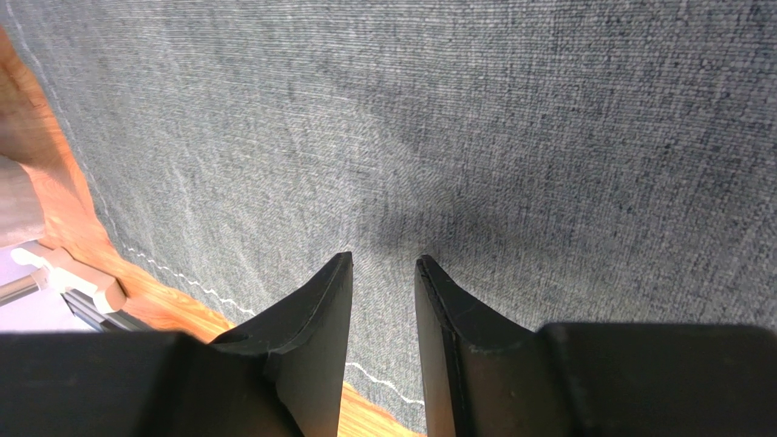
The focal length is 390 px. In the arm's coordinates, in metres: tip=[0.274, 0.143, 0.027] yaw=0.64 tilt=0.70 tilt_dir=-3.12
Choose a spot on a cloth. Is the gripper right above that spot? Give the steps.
Cloth: at (524, 138)
Going straight down, the gripper lands at: (400, 246)
Gap right in the image: about 0.043 m
Gap up in the image: about 0.053 m
Image right, in the arm's axes = (cos(yaw), sin(yaw)) = (cos(0.64), sin(0.64)) = (0.802, 0.597)
Image up, in the arm's axes = (-sin(yaw), cos(yaw)) = (-0.597, 0.802)
Move = gap right * image right + gap up * image up = 0.043 * (0.802, 0.597) + 0.053 * (-0.597, 0.802) = (0.003, 0.068) m
Goal = tip + move = (0.274, 0.143) + (0.003, 0.068) = (0.277, 0.211) m
Distance to move = sqrt(0.003^2 + 0.068^2) = 0.068 m
Lined up (within 0.02 m)? 0.068 >= 0.02, so no
